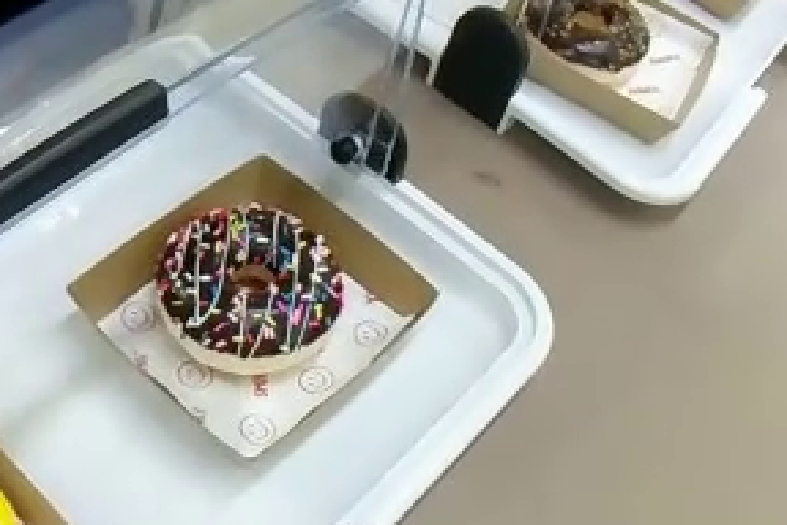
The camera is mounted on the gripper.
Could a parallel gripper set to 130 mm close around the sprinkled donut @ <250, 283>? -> yes
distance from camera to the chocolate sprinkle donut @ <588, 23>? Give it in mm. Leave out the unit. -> 654
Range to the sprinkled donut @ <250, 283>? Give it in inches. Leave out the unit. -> 19
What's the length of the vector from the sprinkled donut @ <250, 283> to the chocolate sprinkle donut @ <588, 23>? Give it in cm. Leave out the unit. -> 35
